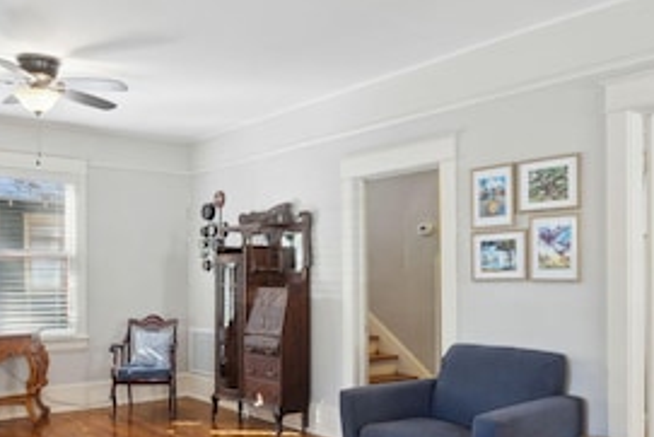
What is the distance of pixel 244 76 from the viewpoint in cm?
461

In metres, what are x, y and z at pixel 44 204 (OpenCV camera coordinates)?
(-2.54, -0.12, 5.84)

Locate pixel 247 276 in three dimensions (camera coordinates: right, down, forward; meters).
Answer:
(-0.66, 0.48, 5.38)

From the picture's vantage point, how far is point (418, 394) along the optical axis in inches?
149

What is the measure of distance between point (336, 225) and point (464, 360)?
1.63 m

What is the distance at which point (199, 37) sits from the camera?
3.87 metres

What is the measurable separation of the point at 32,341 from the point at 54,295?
62 cm

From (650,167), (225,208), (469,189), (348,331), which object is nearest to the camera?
(650,167)

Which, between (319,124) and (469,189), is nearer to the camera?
(469,189)

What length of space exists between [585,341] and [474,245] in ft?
2.81

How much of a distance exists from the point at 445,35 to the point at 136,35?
1.73m

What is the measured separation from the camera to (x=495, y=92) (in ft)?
13.3

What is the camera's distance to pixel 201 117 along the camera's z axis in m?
5.70

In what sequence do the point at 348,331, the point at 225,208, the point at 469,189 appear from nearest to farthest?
the point at 469,189, the point at 348,331, the point at 225,208

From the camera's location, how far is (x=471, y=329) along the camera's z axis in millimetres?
4112

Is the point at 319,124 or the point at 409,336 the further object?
the point at 409,336

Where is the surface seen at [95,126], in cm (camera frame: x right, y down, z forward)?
(-209, -80, 594)

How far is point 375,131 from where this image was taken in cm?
480

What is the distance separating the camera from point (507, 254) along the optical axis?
3.95 m

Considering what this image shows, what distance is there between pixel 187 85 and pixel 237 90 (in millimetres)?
380

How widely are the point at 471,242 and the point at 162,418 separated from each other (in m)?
3.05

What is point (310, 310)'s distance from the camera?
5257mm

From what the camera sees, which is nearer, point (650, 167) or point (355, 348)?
point (650, 167)
